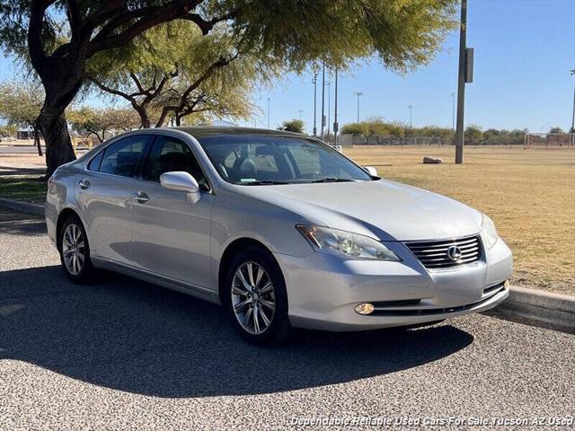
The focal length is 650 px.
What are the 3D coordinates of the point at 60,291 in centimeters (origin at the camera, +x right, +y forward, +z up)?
(-234, 671, -78)

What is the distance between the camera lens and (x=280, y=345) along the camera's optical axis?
4.84 metres

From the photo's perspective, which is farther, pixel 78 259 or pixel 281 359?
pixel 78 259

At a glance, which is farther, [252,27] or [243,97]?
[243,97]

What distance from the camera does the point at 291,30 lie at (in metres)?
15.2

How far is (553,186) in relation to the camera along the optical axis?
729 inches

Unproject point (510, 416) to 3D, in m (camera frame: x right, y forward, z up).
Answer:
(1.28, 3.74, -1.15)

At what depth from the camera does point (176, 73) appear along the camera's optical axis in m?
29.2

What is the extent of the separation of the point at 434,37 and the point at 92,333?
13.4 metres

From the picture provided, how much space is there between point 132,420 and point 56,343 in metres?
1.66

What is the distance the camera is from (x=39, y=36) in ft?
57.7

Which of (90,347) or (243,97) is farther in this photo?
(243,97)

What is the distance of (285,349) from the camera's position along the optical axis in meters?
4.86

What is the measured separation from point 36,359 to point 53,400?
0.84m

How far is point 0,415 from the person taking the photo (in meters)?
3.73

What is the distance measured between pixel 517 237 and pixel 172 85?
26.6m

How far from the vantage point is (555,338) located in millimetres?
5203

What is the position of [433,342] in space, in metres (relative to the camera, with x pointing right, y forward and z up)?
(1.14, 5.07, -0.99)

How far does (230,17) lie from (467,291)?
549 inches

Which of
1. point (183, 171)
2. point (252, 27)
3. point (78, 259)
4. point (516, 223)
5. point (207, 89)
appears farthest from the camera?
point (207, 89)

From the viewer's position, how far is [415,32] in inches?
605

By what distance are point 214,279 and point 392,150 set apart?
7406 centimetres

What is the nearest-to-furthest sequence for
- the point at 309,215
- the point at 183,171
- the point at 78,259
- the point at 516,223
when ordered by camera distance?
1. the point at 309,215
2. the point at 183,171
3. the point at 78,259
4. the point at 516,223
